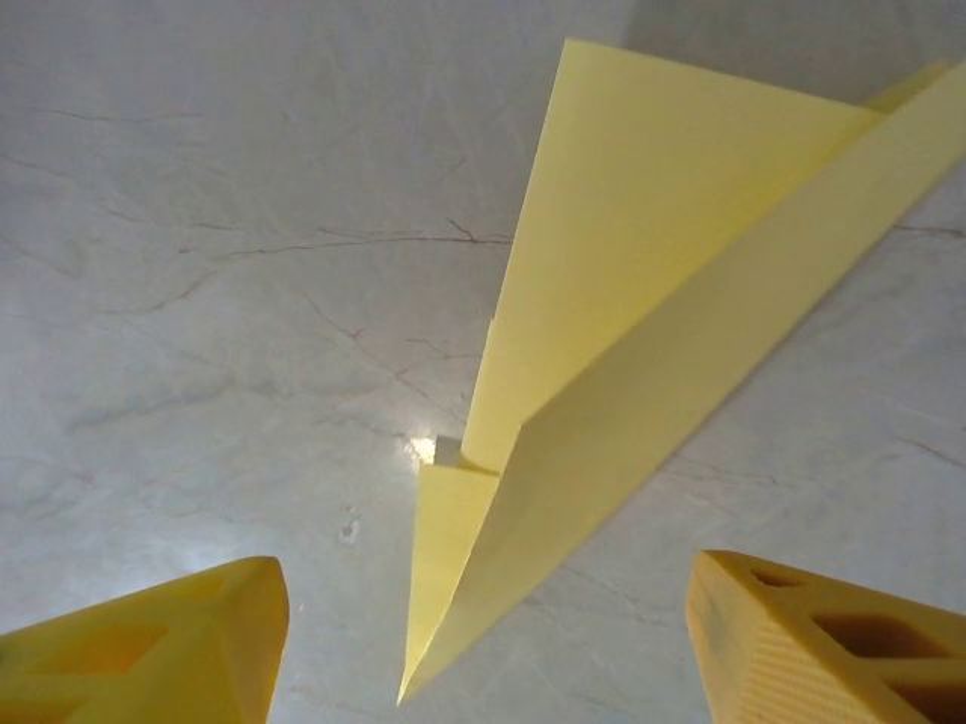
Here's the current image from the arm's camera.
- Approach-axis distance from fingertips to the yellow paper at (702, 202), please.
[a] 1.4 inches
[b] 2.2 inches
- b
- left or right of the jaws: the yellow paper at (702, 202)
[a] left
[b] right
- b
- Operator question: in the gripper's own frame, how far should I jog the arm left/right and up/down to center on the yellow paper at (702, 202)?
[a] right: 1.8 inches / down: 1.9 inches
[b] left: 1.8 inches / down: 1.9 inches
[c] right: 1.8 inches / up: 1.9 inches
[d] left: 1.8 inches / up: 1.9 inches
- c
